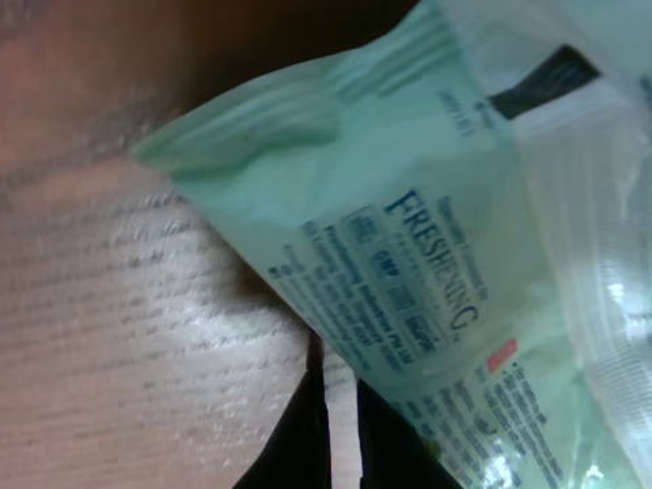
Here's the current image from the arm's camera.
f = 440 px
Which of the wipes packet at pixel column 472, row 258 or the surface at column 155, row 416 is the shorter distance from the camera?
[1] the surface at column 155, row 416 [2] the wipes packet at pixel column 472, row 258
2

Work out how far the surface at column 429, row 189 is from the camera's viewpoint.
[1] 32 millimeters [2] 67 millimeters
2

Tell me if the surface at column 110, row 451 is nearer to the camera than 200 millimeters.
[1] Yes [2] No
1

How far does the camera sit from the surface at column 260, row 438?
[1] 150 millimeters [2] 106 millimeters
2

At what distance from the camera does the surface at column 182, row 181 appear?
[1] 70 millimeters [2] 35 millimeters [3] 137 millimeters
1

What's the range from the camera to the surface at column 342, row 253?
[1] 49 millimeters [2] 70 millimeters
2

